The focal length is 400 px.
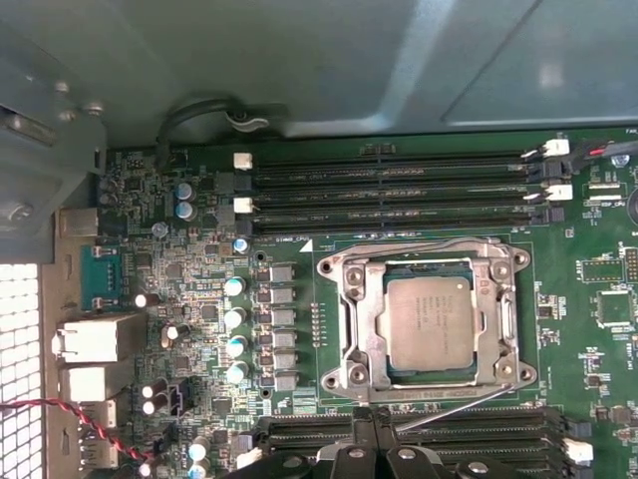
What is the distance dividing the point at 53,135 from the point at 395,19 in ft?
0.373

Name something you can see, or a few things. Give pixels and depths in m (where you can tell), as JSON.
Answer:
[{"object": "green board", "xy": [130, 180], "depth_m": 0.197}, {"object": "thin wire lever", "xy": [457, 409]}, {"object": "chip", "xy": [429, 321], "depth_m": 0.183}, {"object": "cover", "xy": [362, 299], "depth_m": 0.188}, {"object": "socket", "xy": [429, 376], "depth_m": 0.188}]

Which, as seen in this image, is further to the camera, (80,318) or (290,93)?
(80,318)

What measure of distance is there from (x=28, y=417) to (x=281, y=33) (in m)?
0.171

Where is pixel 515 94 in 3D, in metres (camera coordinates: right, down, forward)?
(0.078, -0.059, 0.156)

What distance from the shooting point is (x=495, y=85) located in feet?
0.480

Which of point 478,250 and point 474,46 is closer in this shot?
point 474,46

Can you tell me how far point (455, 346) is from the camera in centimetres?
18.3

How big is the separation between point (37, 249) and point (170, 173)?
6.7 cm

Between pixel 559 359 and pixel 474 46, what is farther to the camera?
pixel 559 359

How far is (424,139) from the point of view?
194 millimetres

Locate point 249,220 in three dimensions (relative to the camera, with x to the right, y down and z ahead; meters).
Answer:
(-0.033, -0.011, 0.190)

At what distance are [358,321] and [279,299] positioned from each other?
0.039 m

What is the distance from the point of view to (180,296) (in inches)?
7.67

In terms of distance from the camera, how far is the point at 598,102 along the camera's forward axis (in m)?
0.168

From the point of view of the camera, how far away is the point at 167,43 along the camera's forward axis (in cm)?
11.5

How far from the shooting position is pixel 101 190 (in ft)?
0.638

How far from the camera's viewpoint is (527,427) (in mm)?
186
